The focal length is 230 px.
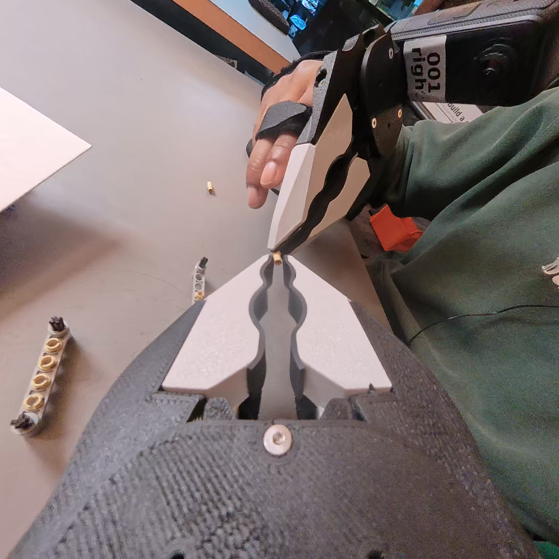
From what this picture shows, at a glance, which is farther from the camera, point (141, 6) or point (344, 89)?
point (141, 6)

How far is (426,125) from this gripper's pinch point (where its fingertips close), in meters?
0.358

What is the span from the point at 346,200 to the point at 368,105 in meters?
0.059

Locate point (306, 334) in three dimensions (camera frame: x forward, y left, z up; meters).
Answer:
(0.081, -0.009, -0.019)

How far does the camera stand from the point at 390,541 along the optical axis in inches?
1.50

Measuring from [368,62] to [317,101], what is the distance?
0.043 m

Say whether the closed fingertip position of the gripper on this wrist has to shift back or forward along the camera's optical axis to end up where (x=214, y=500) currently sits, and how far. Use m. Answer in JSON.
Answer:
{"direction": "back", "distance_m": 0.111}

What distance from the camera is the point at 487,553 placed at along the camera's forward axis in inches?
1.46

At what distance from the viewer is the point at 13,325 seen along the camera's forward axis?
117 millimetres

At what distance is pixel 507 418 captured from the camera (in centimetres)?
19.5

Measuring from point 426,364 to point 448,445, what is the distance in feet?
0.749

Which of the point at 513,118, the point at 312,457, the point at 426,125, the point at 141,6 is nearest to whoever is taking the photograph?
the point at 312,457

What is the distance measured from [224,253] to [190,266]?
0.035m

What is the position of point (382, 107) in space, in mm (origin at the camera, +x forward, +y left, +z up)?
(164, -72, 120)

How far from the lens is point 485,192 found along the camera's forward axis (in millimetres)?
279

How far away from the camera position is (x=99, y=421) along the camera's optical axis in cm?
5.7

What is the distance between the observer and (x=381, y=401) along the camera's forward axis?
0.061 meters

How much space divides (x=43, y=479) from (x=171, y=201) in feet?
0.632

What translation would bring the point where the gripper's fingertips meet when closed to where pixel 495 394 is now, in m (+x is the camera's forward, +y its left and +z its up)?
(0.051, -0.188, -0.114)

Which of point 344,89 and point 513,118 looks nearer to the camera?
point 344,89

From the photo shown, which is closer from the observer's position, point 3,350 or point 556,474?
point 3,350

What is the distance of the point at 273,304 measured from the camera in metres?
0.213

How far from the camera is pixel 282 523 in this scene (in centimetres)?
4.0

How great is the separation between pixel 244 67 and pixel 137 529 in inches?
27.55

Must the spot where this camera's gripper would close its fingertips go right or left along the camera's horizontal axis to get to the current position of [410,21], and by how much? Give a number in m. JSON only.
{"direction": "right", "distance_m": 0.088}

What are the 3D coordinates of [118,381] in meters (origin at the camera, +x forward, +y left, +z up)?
(0.066, 0.045, -0.029)

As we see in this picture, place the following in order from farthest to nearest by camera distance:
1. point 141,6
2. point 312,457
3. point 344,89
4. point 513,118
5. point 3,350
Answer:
point 141,6, point 513,118, point 344,89, point 3,350, point 312,457
